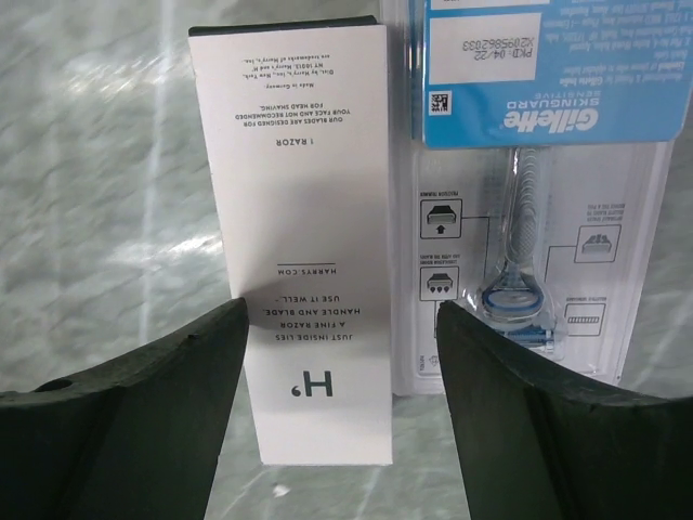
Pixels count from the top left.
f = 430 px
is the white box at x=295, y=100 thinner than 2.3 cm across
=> no
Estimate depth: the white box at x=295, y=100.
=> 11.8 cm
